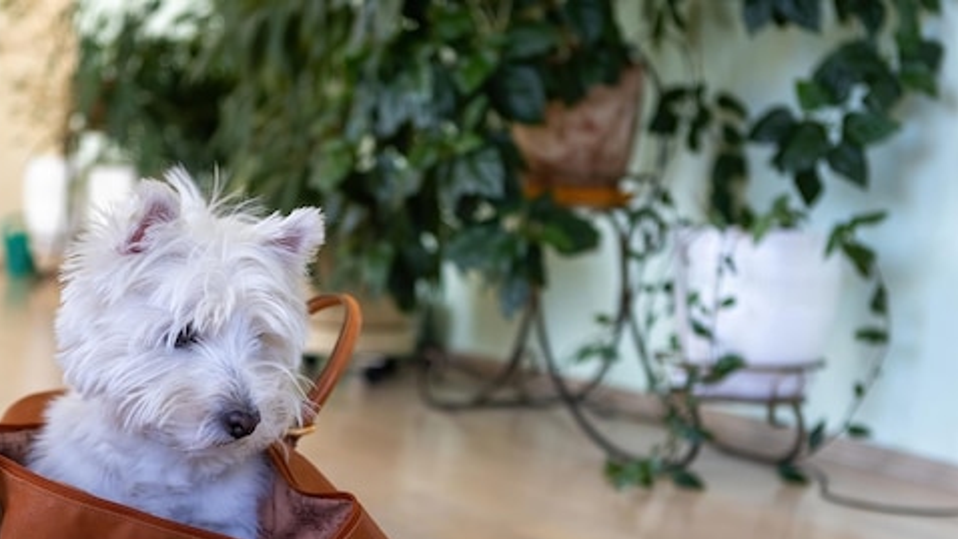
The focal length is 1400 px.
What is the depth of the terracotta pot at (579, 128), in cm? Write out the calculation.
Edge pixels: (512, 128), (635, 127)
True size ~ 28.0 cm
Size in the image = sqrt((635 - 512)**2 + (128 - 127)**2) = 123 px
Distance = focal length * true size / size in the image = 1400 * 28.0 / 123 = 318.7 cm
